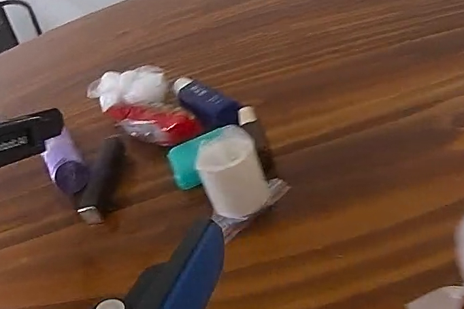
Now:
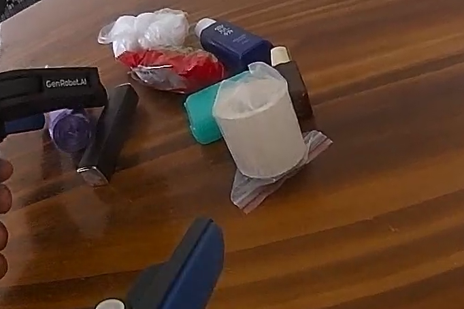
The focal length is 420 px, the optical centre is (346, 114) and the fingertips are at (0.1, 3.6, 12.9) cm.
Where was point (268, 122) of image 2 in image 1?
[238, 174]
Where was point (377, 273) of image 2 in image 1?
[326, 288]
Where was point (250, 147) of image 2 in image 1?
[224, 193]
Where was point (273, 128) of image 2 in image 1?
[242, 179]
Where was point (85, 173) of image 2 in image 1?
[84, 212]
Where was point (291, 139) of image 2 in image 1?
[257, 186]
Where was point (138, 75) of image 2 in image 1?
[125, 128]
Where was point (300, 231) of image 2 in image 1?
[265, 258]
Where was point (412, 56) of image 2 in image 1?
[361, 113]
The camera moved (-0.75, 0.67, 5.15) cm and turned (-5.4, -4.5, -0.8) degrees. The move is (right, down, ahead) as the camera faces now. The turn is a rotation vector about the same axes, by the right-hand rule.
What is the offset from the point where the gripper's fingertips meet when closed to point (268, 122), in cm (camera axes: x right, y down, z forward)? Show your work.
Same point in image 1: (238, 174)
Lens distortion: small
Without the rotation = (238, 174) rotated by (5.4, 4.5, 0.8) degrees = (273, 132)
Parallax in y = 132 - 122 = 10 px
Pixels from centre = 132 - 114 = 18 px
Depth = (focal length * move down - pixels from centre * move ahead) / parallax = (420 * 0.67 - 18 * 5.15) / 10 = (281.4 - 92.7) / 10 = 188.7 / 10 = 18.9 cm
Right of the camera = (x - centre x) * depth / focal length = (268 - 346) * 18.9 / 420 = -3.5 cm
Down from the camera = (y - centre y) * depth / focal length = (122 - 114) * 18.9 / 420 = 0.4 cm
Offset = (right, down, depth) - fingertips = (-3.5, 0.4, 18.9) - (0.1, 3.6, 12.9) = (-3.6, -3.2, 6.0) cm
Between the fingers? no
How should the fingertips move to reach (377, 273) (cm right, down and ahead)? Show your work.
Same point in image 1: (326, 288)
Lens distortion: too large to triangulate
Estimated depth: about 16.1 cm
Right of the camera: about 1.2 cm
Down from the camera: about 6.4 cm
Offset = (right, down, depth) - fingertips = (1.2, 6.4, 16.1) - (0.1, 3.6, 12.9) = (1.1, 2.8, 3.2) cm
Between the fingers? no
